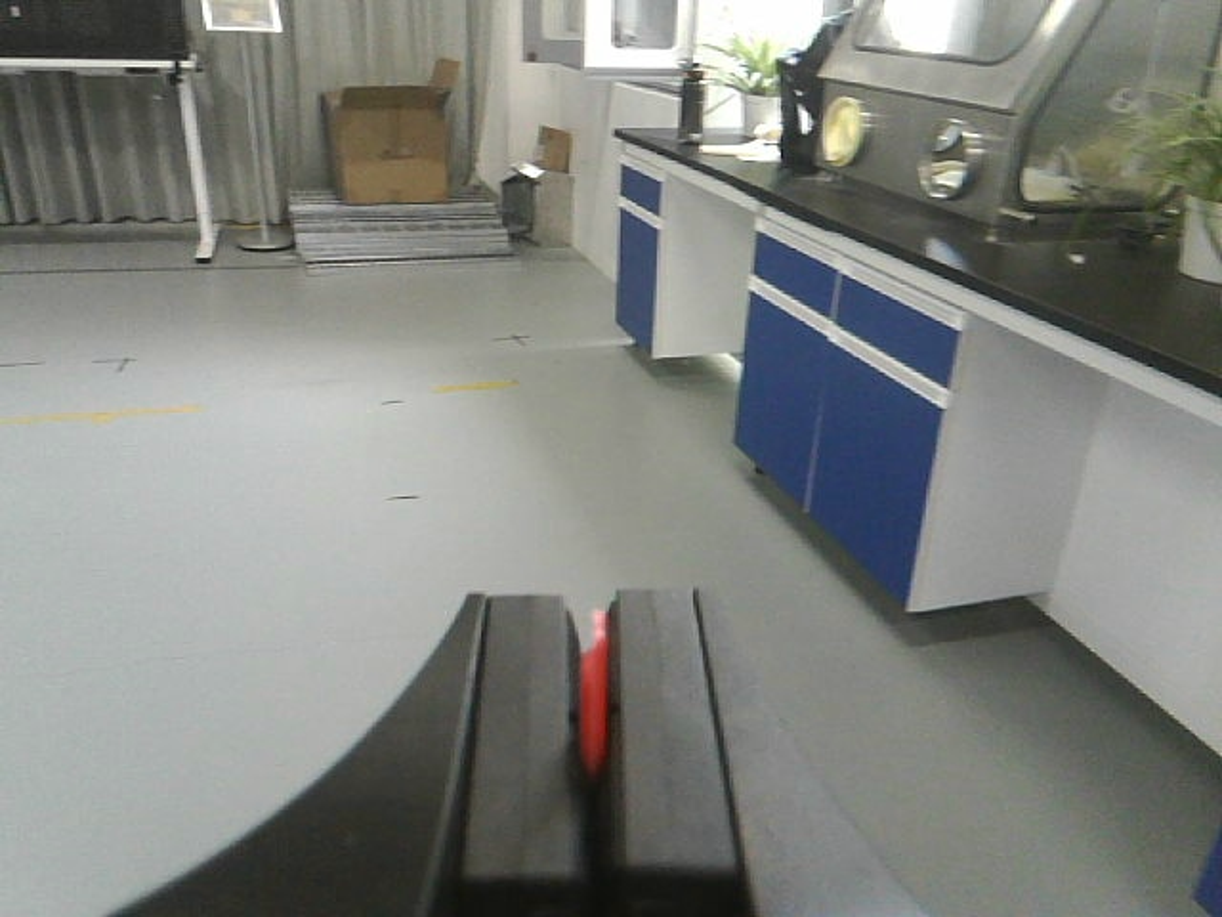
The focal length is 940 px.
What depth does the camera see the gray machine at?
Somewhere near 167.2 cm.
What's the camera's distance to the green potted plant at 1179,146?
Looks like 150.0 cm.
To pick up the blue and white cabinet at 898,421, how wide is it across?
Roughly 80.6 cm.
